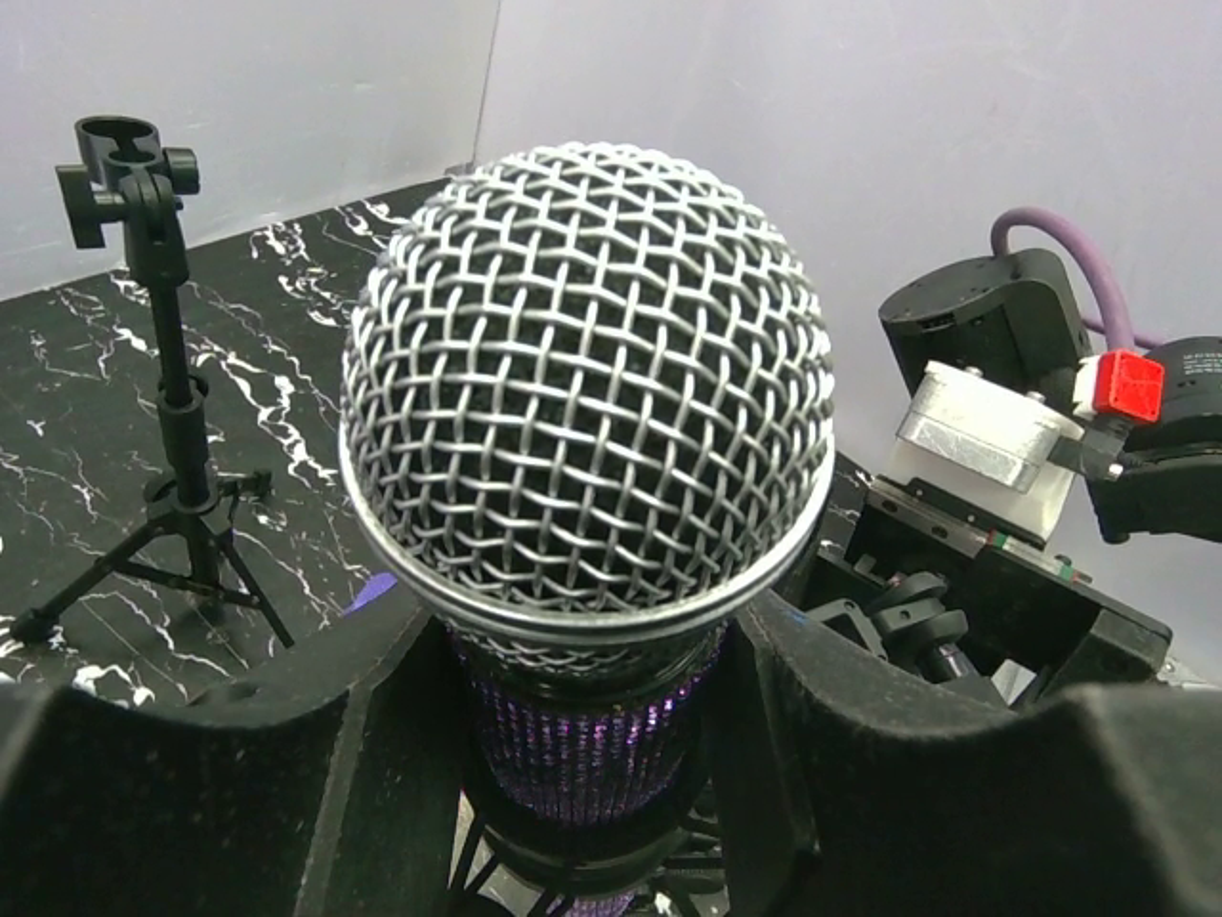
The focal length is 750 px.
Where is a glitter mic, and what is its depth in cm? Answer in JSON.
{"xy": [587, 453], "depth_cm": 6.7}
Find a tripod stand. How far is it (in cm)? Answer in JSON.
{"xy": [142, 176], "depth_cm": 26.4}
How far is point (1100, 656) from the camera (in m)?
0.23
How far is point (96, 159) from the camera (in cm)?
27.3
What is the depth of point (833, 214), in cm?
64.1
